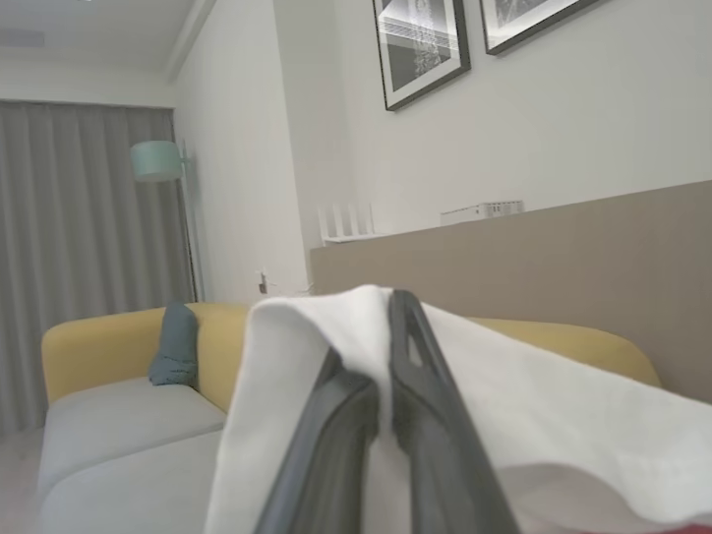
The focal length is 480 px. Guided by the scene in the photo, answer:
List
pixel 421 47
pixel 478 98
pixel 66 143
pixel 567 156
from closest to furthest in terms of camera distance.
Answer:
pixel 567 156
pixel 478 98
pixel 421 47
pixel 66 143

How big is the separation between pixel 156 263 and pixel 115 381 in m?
1.252

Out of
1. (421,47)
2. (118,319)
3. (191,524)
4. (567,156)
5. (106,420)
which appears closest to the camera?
(191,524)

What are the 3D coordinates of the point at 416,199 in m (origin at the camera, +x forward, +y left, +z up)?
(1.741, -0.220, 0.247)

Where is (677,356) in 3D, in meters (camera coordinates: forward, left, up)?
(0.753, -0.525, -0.147)

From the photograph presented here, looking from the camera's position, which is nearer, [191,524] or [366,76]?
[191,524]

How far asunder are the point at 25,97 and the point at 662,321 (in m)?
3.770

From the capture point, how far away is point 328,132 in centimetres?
202.7

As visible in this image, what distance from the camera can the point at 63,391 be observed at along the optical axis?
2.434 meters

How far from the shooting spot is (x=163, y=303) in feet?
11.592

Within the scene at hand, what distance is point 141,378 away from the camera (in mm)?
2472

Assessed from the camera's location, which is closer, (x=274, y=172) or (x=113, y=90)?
(x=274, y=172)

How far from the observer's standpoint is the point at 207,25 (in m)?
2.703

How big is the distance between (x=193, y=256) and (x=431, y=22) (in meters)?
2.551

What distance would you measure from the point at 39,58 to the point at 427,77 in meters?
2.949

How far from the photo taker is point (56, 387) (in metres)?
2.427

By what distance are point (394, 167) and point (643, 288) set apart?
1.167m

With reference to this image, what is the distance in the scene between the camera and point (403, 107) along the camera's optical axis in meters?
1.747

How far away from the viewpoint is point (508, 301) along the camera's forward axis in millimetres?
1058

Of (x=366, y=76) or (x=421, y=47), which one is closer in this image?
(x=421, y=47)

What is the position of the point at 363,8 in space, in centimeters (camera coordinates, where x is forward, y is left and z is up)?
(190.5, -2.9, 103.6)

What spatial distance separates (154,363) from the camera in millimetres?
2384

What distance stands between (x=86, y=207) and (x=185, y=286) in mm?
853
